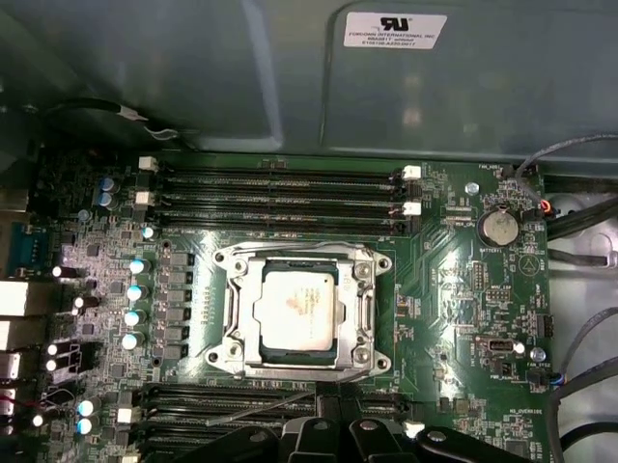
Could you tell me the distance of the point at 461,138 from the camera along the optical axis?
0.661ft

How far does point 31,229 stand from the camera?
0.219 metres

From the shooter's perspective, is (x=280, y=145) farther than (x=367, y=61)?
Yes

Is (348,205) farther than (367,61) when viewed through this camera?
Yes

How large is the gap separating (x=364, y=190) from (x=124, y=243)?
0.471 ft

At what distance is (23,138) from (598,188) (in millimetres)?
327

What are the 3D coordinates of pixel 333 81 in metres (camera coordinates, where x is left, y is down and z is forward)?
(-0.010, -0.062, 0.151)

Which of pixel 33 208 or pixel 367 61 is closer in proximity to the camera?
pixel 367 61

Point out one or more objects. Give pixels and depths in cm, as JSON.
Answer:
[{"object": "cpu cover", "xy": [235, 312], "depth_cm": 21.1}, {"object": "thin silver lever", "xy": [238, 416], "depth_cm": 20.6}]

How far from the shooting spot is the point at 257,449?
0.305 ft

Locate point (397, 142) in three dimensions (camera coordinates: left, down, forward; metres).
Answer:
(-0.049, -0.052, 0.211)

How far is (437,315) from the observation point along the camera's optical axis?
21.6cm

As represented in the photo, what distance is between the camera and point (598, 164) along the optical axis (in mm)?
226

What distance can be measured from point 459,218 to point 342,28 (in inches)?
5.56

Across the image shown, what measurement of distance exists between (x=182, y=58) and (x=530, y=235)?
0.677 ft

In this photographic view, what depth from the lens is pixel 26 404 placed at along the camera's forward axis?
204mm

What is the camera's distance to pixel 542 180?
0.227 meters

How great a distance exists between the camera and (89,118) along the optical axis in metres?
0.187
